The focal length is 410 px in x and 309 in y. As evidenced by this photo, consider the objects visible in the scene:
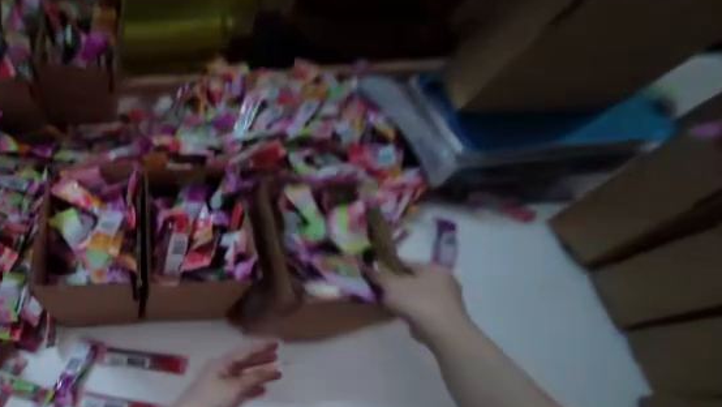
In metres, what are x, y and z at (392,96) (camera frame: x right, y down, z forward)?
(0.033, -0.215, 0.842)

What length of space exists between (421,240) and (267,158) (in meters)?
0.28

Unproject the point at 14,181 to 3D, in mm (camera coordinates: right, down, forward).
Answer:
(-447, -76, 480)

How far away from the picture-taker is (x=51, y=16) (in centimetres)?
54.3

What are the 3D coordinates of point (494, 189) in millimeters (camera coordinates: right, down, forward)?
(177, -18, 849)

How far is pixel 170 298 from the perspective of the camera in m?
0.44

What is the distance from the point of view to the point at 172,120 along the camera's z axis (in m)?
0.75

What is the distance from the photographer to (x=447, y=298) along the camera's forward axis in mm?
402

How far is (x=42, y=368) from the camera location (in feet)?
1.22

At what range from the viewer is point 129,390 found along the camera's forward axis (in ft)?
1.33

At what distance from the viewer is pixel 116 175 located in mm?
435

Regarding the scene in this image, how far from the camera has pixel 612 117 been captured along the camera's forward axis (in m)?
0.90

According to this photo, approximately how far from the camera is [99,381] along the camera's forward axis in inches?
15.49
